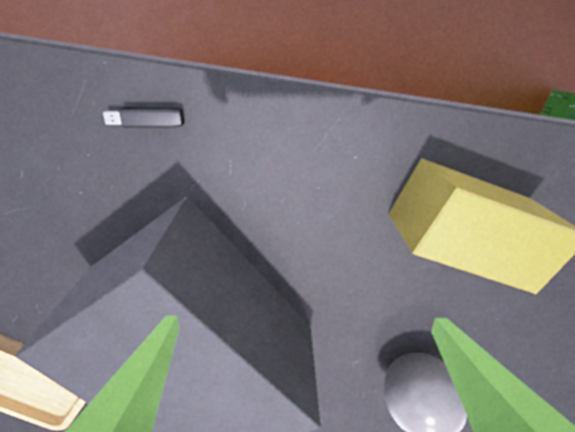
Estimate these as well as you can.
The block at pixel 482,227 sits 8.1 inches from the camera.
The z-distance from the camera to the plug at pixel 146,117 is 8.3 inches.
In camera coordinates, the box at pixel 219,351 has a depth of 8.0 inches.
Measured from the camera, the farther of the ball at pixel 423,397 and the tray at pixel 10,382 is the tray.
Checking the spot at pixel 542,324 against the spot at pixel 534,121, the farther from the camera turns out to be the spot at pixel 542,324.
